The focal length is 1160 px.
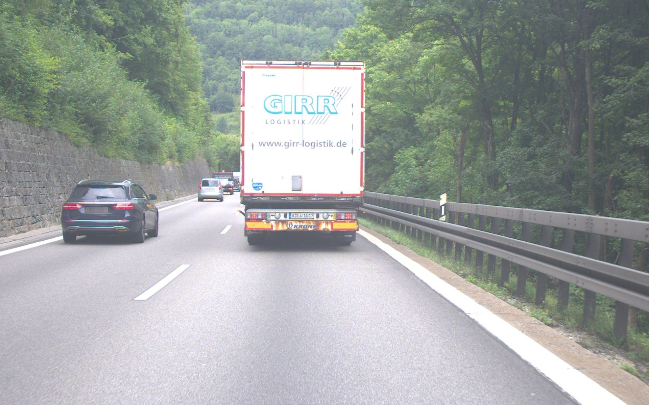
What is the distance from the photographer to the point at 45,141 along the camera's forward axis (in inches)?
1351

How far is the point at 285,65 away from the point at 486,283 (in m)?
7.66

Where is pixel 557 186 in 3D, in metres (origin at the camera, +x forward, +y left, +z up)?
(31.52, -6.39, 0.33)

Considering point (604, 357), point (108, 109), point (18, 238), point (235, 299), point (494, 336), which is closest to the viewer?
point (604, 357)

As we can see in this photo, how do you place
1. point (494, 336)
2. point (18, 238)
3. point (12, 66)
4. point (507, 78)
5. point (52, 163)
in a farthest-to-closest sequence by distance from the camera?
point (507, 78)
point (52, 163)
point (12, 66)
point (18, 238)
point (494, 336)

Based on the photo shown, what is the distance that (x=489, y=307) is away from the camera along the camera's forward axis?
13721 millimetres

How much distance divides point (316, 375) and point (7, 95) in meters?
22.7

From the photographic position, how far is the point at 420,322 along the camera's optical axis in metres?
12.2

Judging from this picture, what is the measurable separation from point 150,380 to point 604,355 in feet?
14.2

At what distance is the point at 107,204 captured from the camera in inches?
984

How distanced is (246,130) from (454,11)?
760 inches

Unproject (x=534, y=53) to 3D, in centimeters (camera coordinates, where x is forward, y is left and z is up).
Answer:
(4626, -847, 576)

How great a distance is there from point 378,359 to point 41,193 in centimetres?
2364

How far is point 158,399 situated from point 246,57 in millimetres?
15447

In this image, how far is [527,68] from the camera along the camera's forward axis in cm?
4430

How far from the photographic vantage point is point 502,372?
9.20 m

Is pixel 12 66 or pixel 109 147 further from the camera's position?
pixel 109 147

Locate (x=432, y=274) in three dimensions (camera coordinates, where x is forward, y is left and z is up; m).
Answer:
(18.49, -1.75, -1.21)

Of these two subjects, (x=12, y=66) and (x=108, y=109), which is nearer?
(x=12, y=66)

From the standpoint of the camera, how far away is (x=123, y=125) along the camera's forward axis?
51.9 meters

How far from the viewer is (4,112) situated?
1198 inches

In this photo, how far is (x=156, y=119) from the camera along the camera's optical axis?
213 feet

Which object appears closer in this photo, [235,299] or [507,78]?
[235,299]
